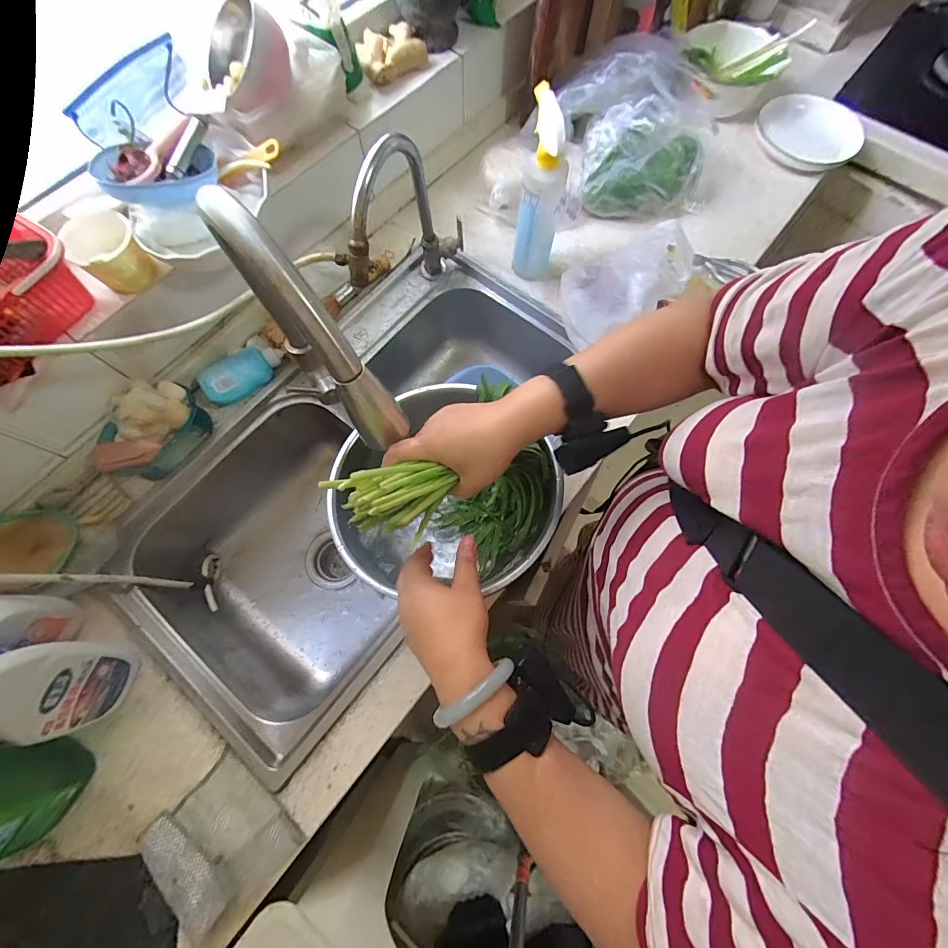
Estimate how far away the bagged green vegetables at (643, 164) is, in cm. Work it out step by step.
Edge pixels: (644, 96), (643, 219)
Physical size ≈ 22.5 cm
Size in the image = √((644 - 643)² + (219 - 96)²) = 123 px
Focal length ≈ 410 px
Distance from the camera = focal length × physical size / size in the image = 410 × 22.5 / 123 = 75.0 cm
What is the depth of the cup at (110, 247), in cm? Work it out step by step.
Edge pixels: (83, 214), (139, 294)
Physical size ≈ 12.5 cm
Size in the image = √((139 - 83)² + (294 - 214)²) = 98 px
Distance from the camera = focal length × physical size / size in the image = 410 × 12.5 / 98 = 52.3 cm
